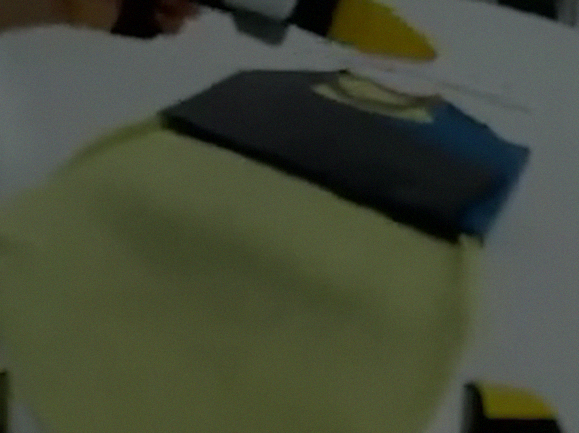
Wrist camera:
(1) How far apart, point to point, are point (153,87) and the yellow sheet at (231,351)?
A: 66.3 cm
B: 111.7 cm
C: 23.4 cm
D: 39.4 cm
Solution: D
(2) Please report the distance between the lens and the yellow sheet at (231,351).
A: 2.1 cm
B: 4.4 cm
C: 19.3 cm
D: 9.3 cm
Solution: C
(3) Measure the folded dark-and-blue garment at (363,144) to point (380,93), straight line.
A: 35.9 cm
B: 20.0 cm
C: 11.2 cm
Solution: C
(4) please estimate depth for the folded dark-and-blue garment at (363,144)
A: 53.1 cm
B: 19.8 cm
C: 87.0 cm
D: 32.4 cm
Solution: D
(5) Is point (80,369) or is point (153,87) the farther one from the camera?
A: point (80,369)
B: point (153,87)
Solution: B
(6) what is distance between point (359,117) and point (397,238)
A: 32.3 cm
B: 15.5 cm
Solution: B
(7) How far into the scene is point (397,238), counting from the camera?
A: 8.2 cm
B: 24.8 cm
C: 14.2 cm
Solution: B
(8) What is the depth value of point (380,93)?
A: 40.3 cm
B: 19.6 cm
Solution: A
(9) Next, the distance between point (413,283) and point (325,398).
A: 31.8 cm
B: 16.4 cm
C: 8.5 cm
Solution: C
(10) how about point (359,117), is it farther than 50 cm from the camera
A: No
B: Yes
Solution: A
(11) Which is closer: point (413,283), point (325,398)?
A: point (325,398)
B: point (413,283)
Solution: A
